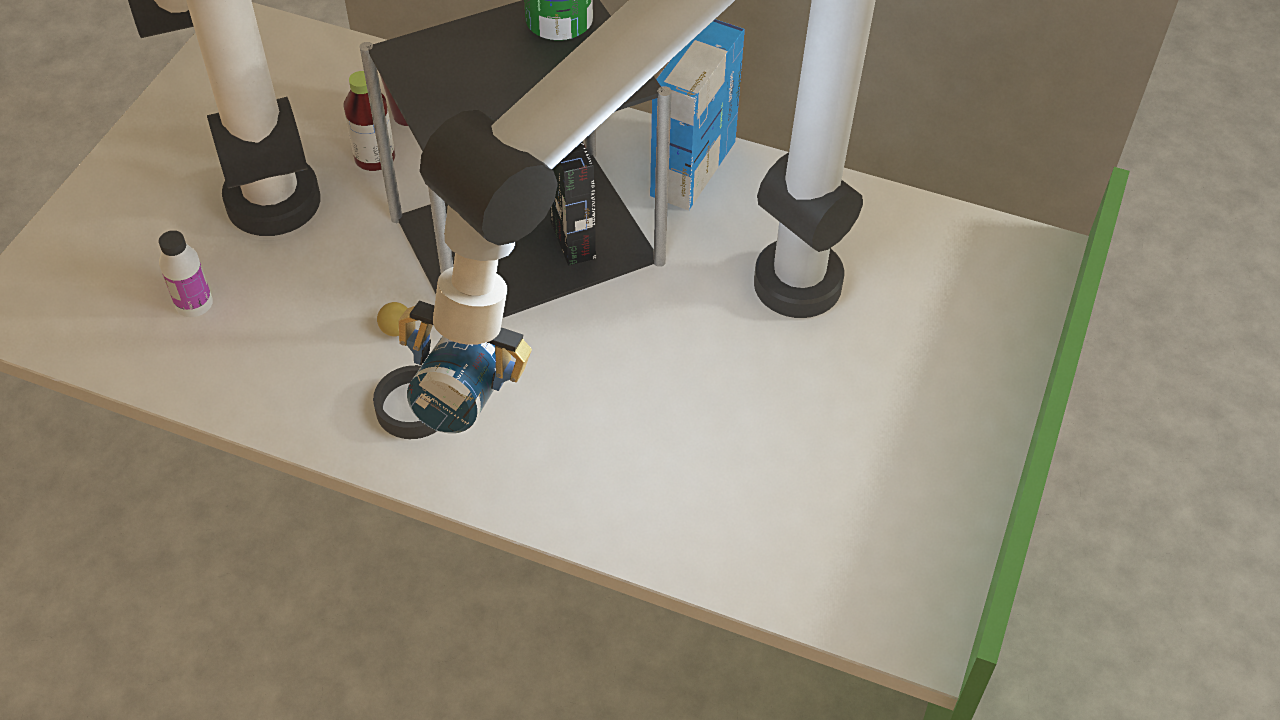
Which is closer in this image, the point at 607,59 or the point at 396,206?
the point at 607,59

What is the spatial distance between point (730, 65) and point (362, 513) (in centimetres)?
114.9

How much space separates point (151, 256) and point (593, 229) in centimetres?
58.0

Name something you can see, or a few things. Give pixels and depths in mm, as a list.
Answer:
- box [700,110]: 1869 mm
- bottle [363,124]: 1961 mm

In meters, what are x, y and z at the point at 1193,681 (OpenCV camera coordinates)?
(0.915, 0.531, 2.455)

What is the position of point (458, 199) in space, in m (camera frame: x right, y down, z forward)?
(-0.162, -0.143, 1.326)

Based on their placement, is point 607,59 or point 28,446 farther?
point 28,446

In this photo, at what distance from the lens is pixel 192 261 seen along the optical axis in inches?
71.31

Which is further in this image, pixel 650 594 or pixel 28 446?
pixel 28 446

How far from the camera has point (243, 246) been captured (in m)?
1.944

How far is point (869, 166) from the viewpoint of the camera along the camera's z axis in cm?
245.9

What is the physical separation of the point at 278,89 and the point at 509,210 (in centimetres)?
93.0

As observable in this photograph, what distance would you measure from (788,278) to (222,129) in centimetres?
73.0

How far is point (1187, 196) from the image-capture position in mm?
3127

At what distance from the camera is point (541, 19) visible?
1.723 meters

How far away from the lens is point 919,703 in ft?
7.962

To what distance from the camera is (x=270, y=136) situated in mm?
1860

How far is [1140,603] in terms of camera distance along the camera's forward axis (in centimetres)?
254.2
